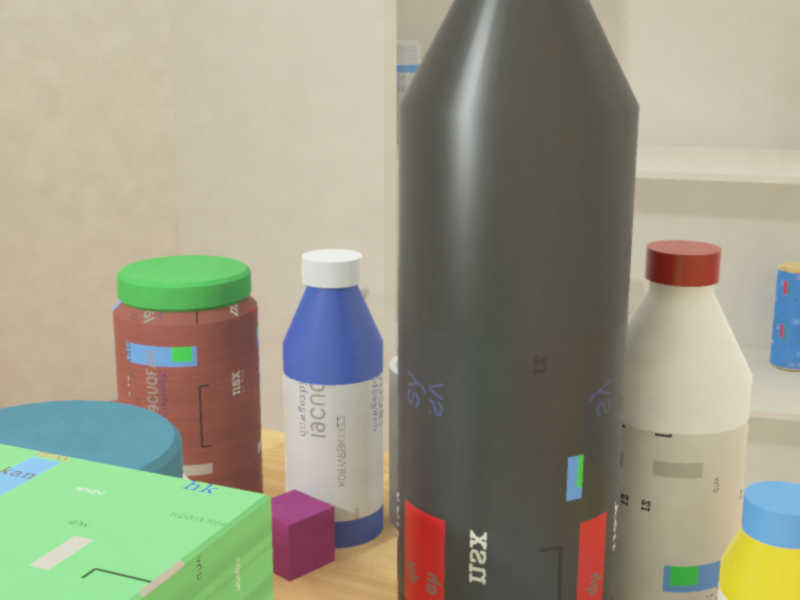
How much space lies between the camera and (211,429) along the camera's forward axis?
1.862 ft

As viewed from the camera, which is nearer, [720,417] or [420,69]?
[420,69]

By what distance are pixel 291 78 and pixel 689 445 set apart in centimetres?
78.6

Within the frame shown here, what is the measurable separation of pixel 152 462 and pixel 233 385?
256 millimetres

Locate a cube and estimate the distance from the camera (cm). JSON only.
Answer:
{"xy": [301, 534], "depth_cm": 54.0}

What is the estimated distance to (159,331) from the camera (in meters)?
0.551

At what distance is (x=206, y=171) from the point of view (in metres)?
1.330

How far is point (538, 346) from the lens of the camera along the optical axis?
39.2 cm

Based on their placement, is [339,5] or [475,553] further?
[339,5]

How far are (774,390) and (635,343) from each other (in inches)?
38.47

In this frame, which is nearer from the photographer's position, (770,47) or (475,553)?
(475,553)

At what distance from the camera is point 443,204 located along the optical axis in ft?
1.279

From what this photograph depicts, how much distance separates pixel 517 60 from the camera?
14.83 inches

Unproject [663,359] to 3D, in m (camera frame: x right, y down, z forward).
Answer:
(0.105, 0.024, 0.448)

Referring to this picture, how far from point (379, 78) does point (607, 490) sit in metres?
0.665

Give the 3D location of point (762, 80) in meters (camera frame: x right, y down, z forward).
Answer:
(0.466, -0.282, 1.445)

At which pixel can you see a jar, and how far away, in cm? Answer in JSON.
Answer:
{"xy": [195, 360], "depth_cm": 55.6}

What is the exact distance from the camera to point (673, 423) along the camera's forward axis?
447 millimetres

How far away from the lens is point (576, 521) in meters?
0.415
